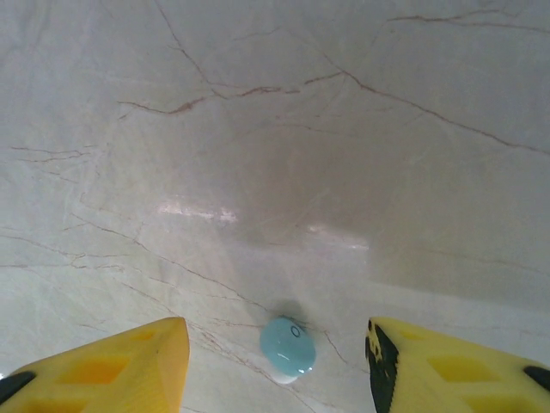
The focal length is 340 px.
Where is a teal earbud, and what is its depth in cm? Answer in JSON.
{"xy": [288, 348], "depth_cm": 11.6}
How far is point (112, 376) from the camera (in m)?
0.07
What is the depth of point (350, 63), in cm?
8.4
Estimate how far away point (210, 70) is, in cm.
9.4
